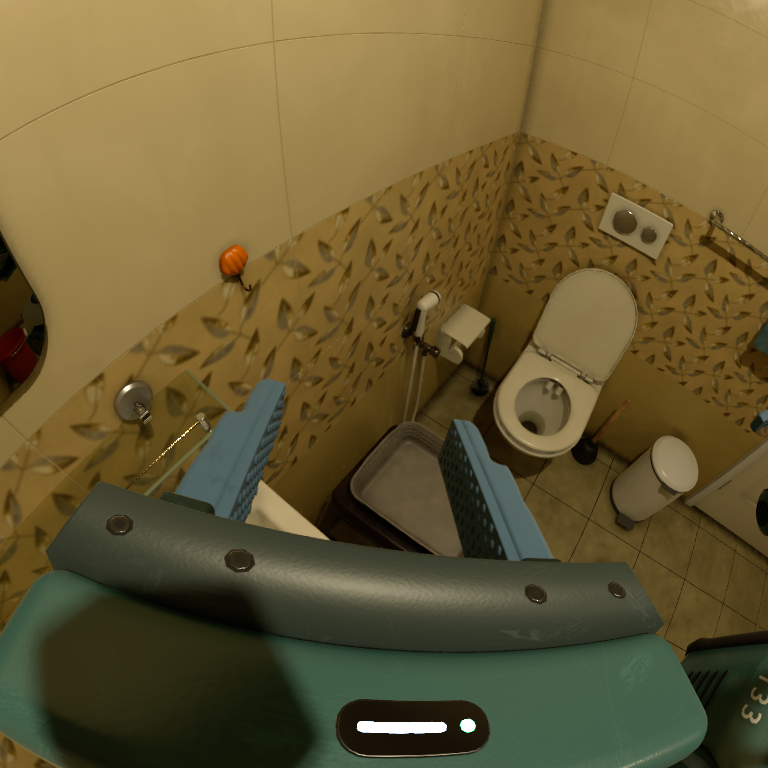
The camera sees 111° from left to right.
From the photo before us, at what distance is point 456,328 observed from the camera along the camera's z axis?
139.1 centimetres

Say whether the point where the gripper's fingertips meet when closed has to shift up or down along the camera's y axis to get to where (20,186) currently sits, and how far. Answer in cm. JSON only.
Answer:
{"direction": "up", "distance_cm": 19.3}

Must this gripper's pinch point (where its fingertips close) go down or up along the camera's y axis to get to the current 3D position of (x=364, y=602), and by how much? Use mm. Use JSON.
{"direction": "down", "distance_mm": 17}

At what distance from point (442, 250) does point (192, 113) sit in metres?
0.82

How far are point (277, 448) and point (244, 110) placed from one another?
2.288 ft

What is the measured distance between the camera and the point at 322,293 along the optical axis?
0.72m

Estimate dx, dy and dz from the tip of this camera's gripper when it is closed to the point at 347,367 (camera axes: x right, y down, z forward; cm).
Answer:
(-8.2, -5.5, 80.9)

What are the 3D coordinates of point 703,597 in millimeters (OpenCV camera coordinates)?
(1455, 972, 1195)

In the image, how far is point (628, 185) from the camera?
933 mm

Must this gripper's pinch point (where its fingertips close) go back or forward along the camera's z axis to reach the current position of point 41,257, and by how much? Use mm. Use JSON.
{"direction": "forward", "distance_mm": 119}

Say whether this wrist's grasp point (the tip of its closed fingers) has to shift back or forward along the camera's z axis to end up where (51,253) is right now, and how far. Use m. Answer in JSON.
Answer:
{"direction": "forward", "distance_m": 0.127}

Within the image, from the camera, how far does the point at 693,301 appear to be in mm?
1003

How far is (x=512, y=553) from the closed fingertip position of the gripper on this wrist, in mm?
79

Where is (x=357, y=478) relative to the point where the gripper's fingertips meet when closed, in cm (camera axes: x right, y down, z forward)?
(-6.1, 23.0, 85.2)

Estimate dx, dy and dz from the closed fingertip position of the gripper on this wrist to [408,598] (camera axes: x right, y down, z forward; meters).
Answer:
(0.011, 0.018, -0.097)

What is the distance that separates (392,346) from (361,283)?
1.111 feet

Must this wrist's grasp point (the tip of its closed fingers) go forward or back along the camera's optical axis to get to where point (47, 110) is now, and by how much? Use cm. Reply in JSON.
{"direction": "forward", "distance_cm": 4.4}

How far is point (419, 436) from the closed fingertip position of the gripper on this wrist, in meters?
0.98

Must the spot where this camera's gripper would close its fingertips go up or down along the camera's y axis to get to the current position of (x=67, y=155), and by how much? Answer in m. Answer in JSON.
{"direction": "up", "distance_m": 0.227}

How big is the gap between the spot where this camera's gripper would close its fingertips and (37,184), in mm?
376
